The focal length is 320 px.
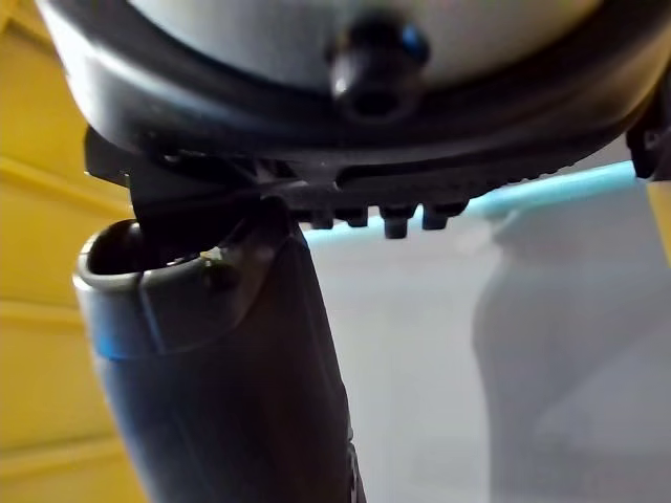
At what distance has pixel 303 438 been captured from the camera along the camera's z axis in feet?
0.238

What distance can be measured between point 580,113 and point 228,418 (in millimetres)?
89

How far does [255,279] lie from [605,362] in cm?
20.5

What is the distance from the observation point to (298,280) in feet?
0.231

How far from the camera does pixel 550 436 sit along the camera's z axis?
178 mm

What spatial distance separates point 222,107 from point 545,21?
53 millimetres

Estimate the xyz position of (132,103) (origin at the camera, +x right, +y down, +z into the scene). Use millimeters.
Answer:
(-37, -27, 55)

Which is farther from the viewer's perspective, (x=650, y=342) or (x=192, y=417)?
(x=650, y=342)

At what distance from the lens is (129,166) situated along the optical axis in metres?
0.068

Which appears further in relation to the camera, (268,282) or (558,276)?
(558,276)

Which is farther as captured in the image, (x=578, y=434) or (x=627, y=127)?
(x=578, y=434)

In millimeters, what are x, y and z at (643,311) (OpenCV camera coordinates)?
(165, 30, 171)

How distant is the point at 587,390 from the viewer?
0.176m

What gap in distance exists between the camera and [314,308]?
7.5cm

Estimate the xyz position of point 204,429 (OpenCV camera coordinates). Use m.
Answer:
(-0.026, 0.033, 0.061)

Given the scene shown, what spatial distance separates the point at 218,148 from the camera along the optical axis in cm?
5.8

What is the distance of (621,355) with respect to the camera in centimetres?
17.3

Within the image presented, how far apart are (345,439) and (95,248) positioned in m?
0.076

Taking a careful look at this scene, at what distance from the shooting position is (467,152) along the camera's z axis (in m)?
0.061

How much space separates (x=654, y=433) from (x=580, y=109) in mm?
201

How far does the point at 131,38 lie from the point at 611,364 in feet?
0.786
